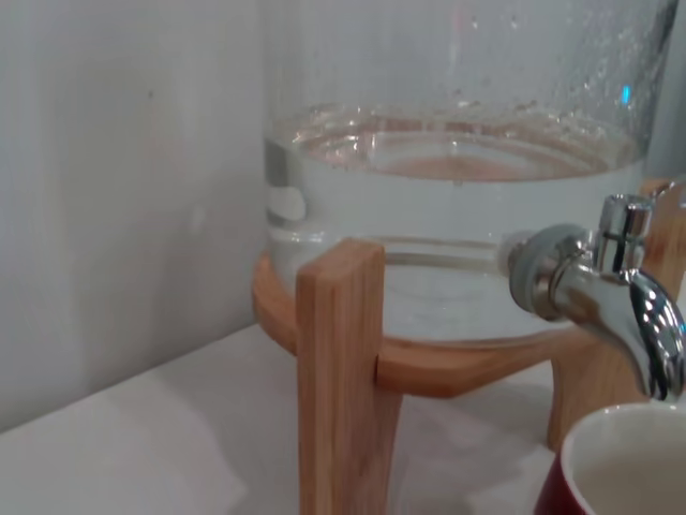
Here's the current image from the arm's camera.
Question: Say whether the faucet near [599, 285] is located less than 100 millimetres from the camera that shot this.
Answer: no

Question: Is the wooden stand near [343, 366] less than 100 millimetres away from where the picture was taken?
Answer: no

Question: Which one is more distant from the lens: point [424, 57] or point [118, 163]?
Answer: point [118, 163]

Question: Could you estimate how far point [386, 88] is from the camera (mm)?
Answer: about 217 millimetres

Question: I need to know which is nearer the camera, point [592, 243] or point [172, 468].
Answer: point [592, 243]

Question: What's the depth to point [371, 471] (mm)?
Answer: about 244 millimetres

